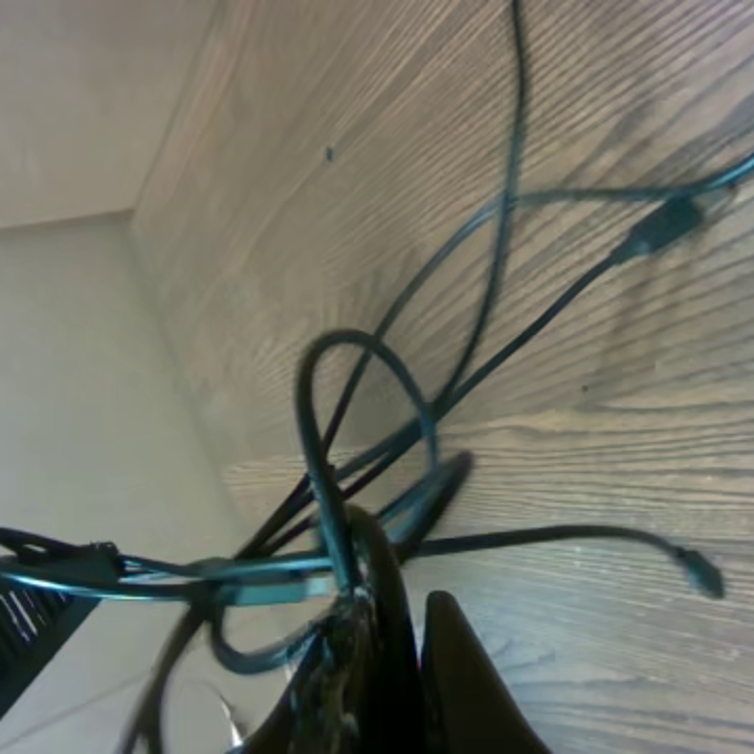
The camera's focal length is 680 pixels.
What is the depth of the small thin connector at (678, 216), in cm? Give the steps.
Actual size ~ 5.9 cm
Opposite edges: (611, 258), (724, 189)
Apparent size = sqrt((724 - 611)**2 + (258 - 189)**2) = 132 px
Distance from the camera = focal length * actual size / apparent size = 680 * 5.9 / 132 = 30.4 cm
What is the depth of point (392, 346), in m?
0.494
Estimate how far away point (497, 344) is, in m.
0.399
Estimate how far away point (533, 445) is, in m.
0.401
